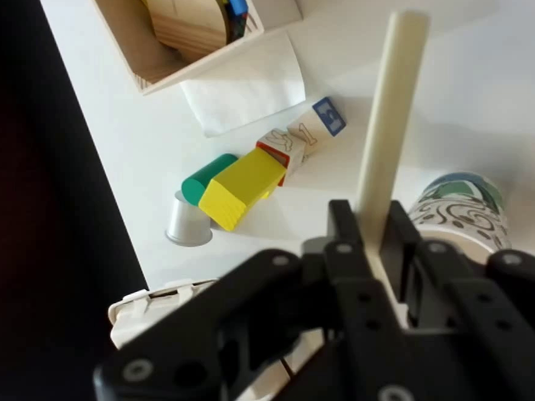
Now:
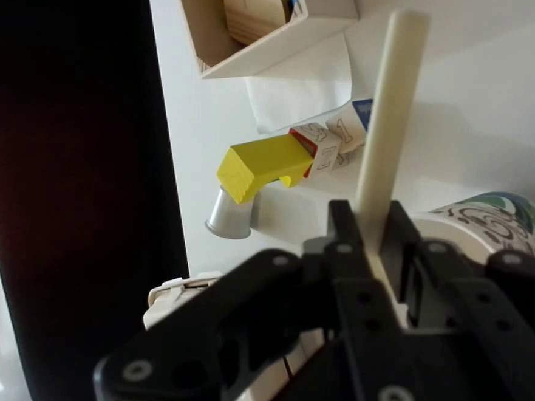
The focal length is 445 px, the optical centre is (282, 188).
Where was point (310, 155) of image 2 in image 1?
[283, 165]
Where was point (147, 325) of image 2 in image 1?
[118, 342]
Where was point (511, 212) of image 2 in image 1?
[480, 198]
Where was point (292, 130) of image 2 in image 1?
[259, 143]
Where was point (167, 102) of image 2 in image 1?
[86, 110]
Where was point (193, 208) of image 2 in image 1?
[138, 216]
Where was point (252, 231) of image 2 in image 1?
[213, 237]
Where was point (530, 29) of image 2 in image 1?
[472, 27]
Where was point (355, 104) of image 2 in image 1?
[315, 106]
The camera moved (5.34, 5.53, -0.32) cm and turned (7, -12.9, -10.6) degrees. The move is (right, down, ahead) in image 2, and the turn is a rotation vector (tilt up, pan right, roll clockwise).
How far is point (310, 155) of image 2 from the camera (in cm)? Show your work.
In image 1: (283, 165)
Lens distortion: small
Without the rotation = (283, 165) rotated by (-7, 12.9, 10.6) degrees = (384, 230)
Disparity in y = 230 − 155 = 75 px
Pixels from centre = 230 − 188 = 42 px
Depth = (focal length × move down − pixels from centre × move ahead) / disparity = (445 × 5.53 − 42 × (-0.32)) / 75 = (2460.85 − (-13.44)) / 75 = 2474.29 / 75 = 33.0 cm
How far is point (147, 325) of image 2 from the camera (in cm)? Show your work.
In image 1: (118, 342)
Lens distortion: small
Without the rotation = (118, 342) rotated by (-7, 12.9, 10.6) degrees = (190, 370)
Disparity in y = 370 − 325 = 45 px
Pixels from centre = 370 − 188 = 182 px
Depth = (focal length × move down − pixels from centre × move ahead) / disparity = (445 × 5.53 − 182 × (-0.32)) / 45 = (2460.85 − (-58.24)) / 45 = 2519.09 / 45 = 56.0 cm
